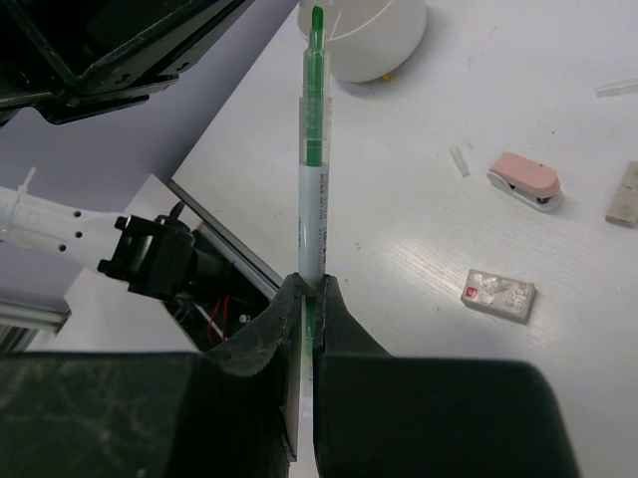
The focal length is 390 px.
**Question:** How far is the point at (459, 20) from me, looking through this camera? (in centimetres) Digits only.
**Answer:** 48.1

**Question:** Find the distance between the point at (211, 345) and the camera. (in centimetres) Digits only.
**Answer:** 48.6

**Question:** Is the point at (393, 200) in excess of 23 centimeters from the lens? Yes or no?
**Answer:** Yes.

**Question:** depth check: the point at (201, 69) beyond the point at (515, 115)? Yes or no?
**Answer:** Yes.

**Question:** The point at (281, 57) — depth? (in centimetres) Digits only.
**Answer:** 64.0

